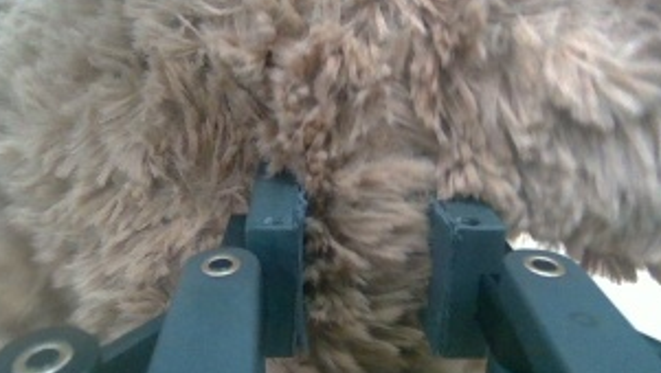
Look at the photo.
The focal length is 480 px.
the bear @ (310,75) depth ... 0.09 meters
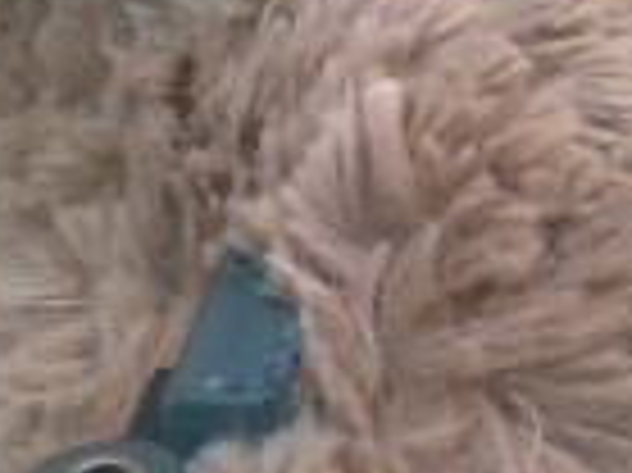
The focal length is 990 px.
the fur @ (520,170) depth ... 0.08 meters
